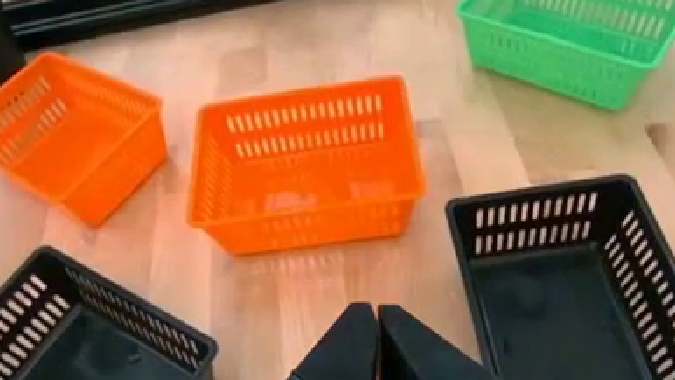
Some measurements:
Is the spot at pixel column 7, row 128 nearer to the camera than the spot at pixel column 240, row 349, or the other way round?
The nearer one is the spot at pixel column 240, row 349.
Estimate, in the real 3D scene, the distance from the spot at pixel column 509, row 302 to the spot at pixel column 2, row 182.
Best guess: 16.9 inches.
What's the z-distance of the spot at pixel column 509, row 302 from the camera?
Close to 13.9 inches.
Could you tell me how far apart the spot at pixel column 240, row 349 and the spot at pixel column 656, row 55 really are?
Best guess: 13.9 inches.
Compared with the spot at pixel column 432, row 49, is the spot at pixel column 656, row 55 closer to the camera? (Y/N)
Y.
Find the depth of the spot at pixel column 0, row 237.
17.6 inches, roughly.
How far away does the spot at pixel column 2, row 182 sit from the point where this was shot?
Around 19.2 inches.
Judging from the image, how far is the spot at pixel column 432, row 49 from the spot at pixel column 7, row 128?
Estimated: 14.8 inches.
